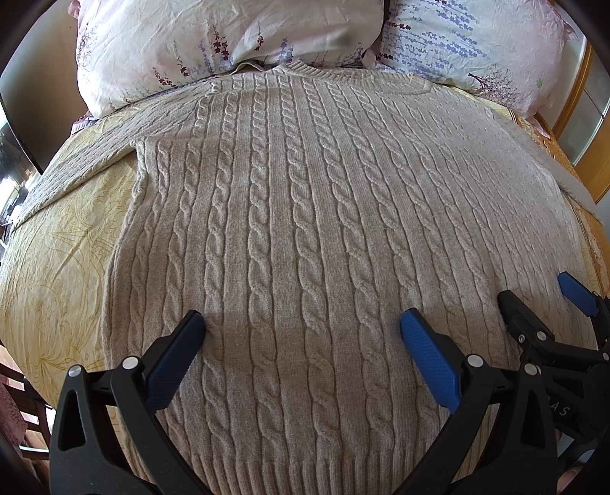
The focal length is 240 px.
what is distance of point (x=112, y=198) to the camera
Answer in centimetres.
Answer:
Maybe 15.0 cm.
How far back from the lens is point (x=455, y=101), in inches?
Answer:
9.1 in or so.
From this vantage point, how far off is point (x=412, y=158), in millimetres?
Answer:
Approximately 159 mm.
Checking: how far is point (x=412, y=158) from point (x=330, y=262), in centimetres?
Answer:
About 11.3 cm, straight-line.
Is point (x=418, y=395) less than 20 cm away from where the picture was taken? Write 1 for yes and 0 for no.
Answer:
1
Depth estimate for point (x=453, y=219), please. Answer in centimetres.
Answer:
It's 13.0 cm away.
